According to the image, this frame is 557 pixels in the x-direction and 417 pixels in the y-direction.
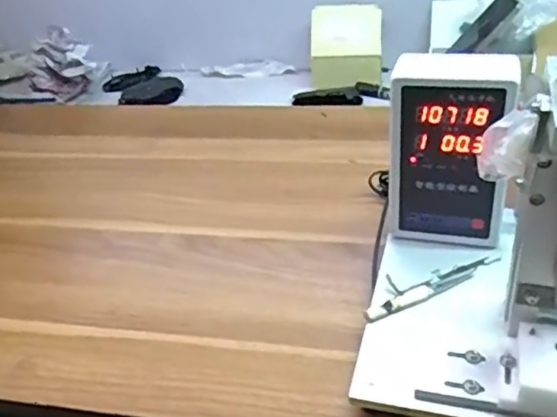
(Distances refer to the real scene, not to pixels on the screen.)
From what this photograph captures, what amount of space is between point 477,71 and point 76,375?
1.496 ft

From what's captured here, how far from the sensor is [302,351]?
1.746 feet

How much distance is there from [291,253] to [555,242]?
0.974ft

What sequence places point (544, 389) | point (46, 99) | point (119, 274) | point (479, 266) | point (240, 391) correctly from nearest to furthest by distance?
1. point (544, 389)
2. point (240, 391)
3. point (479, 266)
4. point (119, 274)
5. point (46, 99)

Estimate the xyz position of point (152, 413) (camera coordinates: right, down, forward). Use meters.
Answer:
(-0.107, 0.174, 0.506)

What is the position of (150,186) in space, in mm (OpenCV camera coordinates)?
(-168, -29, 779)

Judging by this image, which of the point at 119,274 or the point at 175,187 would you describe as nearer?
the point at 119,274

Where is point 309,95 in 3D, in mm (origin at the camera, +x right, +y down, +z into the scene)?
(53, -196, 1032)

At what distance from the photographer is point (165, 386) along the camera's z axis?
1.721 feet

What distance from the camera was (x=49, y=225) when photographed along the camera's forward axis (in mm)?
719

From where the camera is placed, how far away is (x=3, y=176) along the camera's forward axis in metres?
0.81

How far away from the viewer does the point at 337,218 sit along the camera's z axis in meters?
0.71

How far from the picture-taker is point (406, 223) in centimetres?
60.1

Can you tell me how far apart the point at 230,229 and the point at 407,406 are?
317 mm

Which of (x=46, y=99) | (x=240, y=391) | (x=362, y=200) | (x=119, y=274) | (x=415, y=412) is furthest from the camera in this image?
(x=46, y=99)

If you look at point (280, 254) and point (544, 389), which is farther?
point (280, 254)

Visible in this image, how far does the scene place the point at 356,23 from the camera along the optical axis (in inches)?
40.45

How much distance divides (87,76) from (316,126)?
45.6 cm

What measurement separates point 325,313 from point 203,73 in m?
0.75

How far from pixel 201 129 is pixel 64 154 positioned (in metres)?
0.22

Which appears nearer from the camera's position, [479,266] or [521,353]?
[521,353]

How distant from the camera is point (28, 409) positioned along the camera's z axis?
0.52 meters

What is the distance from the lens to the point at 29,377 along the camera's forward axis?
0.54 metres
